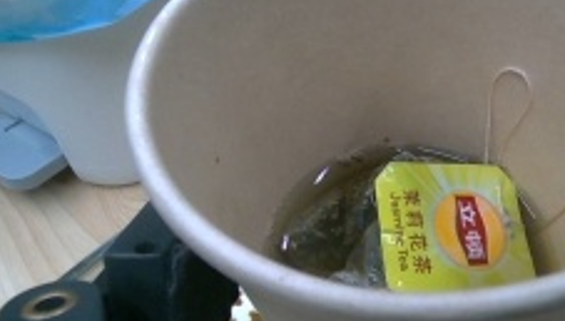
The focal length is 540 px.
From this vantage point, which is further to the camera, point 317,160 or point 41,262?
point 41,262

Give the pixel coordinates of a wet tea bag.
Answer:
(324,222)

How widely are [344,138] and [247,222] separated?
0.143ft

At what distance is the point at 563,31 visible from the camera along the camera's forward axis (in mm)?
85

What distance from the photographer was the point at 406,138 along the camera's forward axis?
142mm

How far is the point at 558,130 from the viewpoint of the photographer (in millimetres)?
96

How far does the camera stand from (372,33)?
111mm

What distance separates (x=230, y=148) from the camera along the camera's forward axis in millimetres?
95

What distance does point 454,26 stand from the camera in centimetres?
10.5

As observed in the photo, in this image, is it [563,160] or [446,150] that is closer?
[563,160]

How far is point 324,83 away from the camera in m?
0.12

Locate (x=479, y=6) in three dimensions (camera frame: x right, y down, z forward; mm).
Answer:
(37, -29, 97)

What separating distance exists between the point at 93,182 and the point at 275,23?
30.8 cm

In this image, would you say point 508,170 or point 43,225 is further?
point 43,225

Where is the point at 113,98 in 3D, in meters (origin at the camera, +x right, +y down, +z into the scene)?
(-0.094, -0.035, 0.320)

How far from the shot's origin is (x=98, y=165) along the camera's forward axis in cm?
35.9

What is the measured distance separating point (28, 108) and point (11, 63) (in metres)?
0.06

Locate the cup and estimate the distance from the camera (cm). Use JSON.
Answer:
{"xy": [332, 73], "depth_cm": 11.7}

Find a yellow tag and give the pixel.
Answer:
(451, 225)

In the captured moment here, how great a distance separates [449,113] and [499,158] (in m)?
0.02
